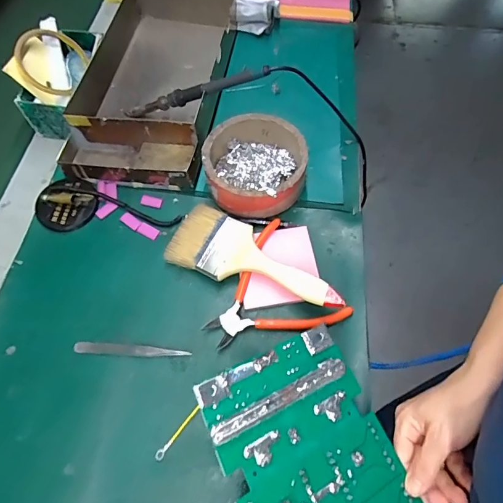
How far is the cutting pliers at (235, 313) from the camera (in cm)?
42.5
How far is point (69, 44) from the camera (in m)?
0.503
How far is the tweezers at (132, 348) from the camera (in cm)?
39.7
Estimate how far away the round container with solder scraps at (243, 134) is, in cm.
48.8
